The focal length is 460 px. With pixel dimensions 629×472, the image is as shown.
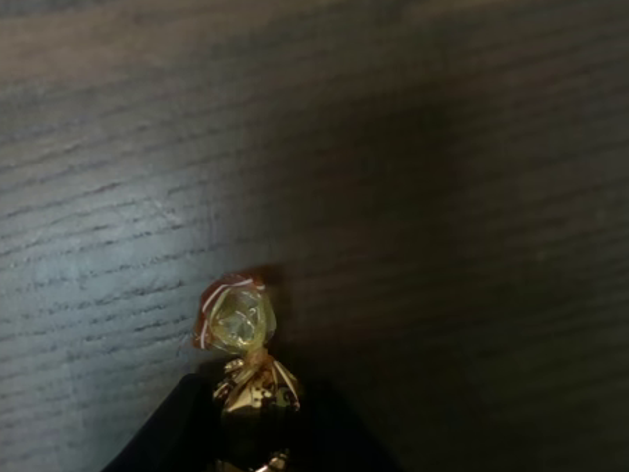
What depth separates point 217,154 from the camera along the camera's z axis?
96 millimetres

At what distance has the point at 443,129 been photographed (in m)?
0.102

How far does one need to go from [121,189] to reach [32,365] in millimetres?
43

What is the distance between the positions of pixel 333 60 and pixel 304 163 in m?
0.023

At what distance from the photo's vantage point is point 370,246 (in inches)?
3.96

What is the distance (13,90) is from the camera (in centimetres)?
9.1

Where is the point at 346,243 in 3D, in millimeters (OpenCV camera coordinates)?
(7, 2, 100)

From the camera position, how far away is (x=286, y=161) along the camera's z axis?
0.098 metres

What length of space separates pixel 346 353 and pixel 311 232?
27 mm

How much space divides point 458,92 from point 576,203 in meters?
0.036

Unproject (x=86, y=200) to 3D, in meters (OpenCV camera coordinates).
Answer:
(-0.049, -0.008, 0.093)

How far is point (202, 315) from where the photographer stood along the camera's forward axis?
0.093 metres

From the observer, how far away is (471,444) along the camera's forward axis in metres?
0.104

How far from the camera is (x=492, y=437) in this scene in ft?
0.344

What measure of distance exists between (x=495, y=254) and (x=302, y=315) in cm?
4.4

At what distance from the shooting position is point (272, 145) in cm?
9.8

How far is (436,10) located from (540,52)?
25mm

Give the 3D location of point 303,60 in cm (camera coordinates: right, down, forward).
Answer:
(-0.3, -3.8, 9.8)
